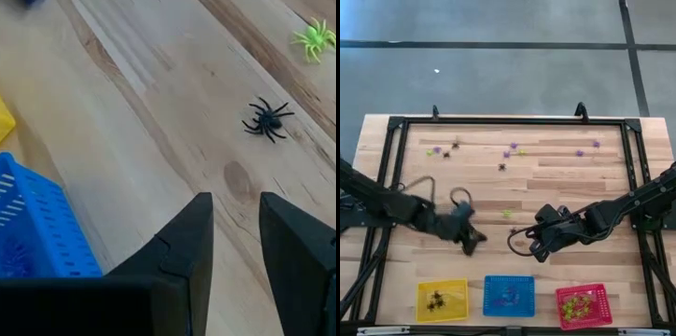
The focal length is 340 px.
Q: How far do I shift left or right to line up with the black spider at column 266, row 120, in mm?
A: right by 30
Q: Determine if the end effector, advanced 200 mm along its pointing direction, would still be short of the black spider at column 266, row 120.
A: No.
